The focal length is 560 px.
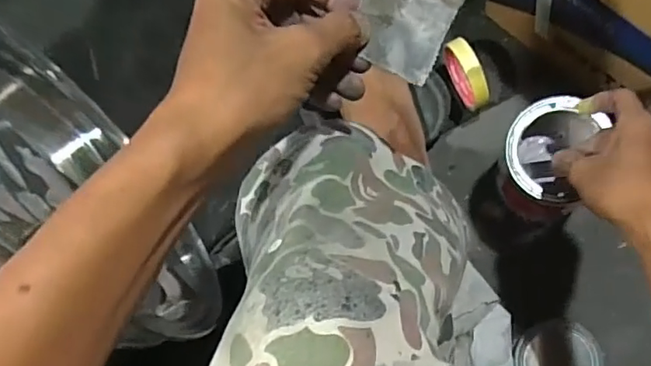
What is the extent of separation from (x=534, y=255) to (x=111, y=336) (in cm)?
50.8

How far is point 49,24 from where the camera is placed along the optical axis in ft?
2.620

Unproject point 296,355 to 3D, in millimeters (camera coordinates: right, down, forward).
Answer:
(-10, 65, 206)

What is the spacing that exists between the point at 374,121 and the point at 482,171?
0.521 ft

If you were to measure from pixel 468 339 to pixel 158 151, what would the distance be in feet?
1.485

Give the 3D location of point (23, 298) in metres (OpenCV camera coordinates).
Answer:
(-0.111, 0.044, 0.217)

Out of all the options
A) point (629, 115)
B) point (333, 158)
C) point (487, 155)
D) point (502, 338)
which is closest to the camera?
point (333, 158)

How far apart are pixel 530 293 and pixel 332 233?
1.446ft

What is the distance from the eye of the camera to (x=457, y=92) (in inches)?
26.72

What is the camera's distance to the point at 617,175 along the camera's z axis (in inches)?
15.84

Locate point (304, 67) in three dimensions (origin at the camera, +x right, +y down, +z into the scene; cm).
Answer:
(-0.9, -5.3, 27.1)

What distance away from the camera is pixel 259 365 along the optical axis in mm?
210

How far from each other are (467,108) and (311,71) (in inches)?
17.33

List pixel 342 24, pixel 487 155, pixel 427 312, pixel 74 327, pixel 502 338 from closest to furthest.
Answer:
1. pixel 74 327
2. pixel 427 312
3. pixel 342 24
4. pixel 502 338
5. pixel 487 155

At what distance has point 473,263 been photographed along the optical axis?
2.065 ft

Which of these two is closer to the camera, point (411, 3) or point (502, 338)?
point (411, 3)

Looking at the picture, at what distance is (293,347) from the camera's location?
0.207 meters

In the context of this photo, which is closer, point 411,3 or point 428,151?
point 411,3

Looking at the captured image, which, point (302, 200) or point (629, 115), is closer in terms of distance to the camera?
point (302, 200)

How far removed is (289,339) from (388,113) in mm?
433

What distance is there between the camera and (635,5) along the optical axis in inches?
18.68

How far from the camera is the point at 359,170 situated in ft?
1.121

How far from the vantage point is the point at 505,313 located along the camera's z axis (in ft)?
1.964
